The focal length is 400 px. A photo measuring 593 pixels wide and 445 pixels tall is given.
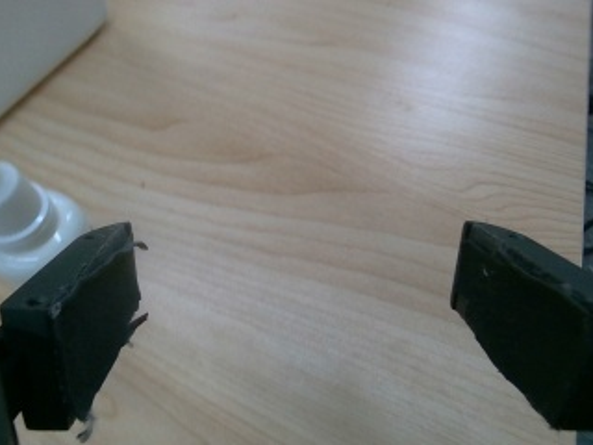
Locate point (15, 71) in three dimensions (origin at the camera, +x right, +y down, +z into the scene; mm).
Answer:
(-142, -77, 191)

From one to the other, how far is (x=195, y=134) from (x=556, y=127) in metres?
0.192

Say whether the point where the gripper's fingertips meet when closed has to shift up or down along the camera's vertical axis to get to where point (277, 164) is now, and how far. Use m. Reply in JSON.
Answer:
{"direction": "up", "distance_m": 0.035}

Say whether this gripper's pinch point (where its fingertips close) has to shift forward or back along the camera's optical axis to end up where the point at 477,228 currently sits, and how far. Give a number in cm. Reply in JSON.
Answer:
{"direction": "back", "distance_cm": 1.9}

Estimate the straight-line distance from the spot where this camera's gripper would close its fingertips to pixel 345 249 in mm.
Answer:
66

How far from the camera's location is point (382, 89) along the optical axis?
0.757ft

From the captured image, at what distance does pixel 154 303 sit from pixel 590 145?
1335mm

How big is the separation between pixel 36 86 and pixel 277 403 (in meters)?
0.208

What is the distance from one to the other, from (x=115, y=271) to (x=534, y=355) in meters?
0.081

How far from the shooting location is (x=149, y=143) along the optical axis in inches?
7.73

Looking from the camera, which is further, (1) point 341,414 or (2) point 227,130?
(2) point 227,130

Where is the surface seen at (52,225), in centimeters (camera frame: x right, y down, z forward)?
(-6.9, 0.1, 10.9)

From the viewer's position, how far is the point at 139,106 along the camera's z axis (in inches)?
8.22

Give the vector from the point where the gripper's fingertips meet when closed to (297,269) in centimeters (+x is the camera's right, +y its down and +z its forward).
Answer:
(0.1, 1.3, 5.5)

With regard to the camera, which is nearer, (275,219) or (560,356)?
(560,356)

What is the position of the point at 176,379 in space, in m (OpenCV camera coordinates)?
(-0.043, 0.056, 0.141)

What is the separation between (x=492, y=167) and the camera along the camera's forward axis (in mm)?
207

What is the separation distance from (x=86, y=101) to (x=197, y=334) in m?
0.145

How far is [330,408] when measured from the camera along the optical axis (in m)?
0.141

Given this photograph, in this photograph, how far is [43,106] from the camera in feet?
0.668

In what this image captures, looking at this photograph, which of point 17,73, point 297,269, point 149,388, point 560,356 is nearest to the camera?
point 560,356

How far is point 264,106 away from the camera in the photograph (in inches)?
8.51

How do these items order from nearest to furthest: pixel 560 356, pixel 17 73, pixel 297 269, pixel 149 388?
1. pixel 560 356
2. pixel 149 388
3. pixel 297 269
4. pixel 17 73

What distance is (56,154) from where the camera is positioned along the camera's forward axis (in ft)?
0.616

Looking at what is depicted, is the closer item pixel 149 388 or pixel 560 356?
pixel 560 356

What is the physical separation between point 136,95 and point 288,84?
84 millimetres

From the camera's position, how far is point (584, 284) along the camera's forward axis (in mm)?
71
